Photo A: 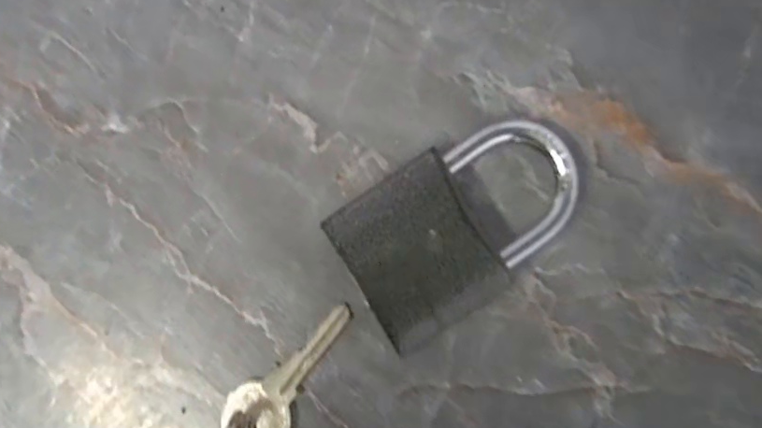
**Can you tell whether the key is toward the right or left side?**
left

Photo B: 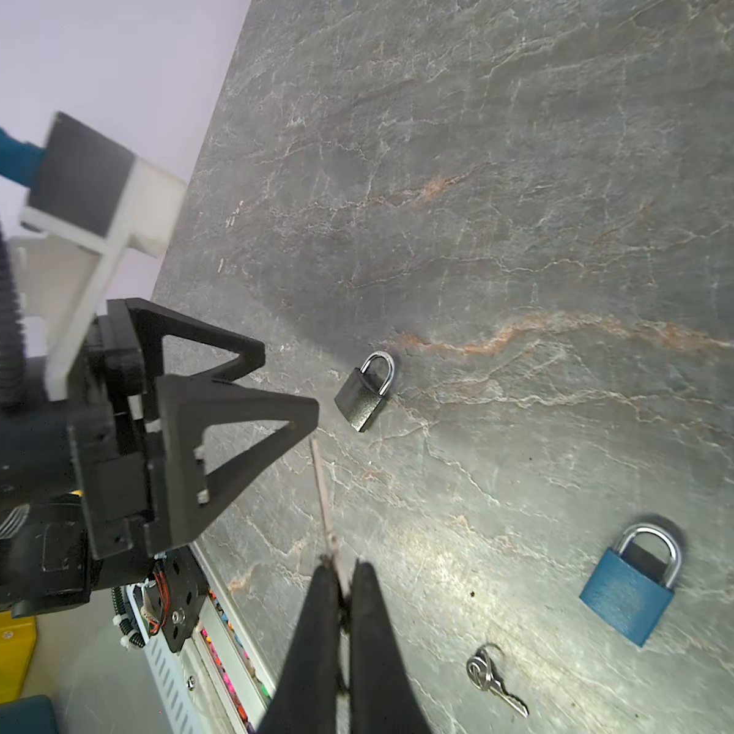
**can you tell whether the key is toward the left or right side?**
right

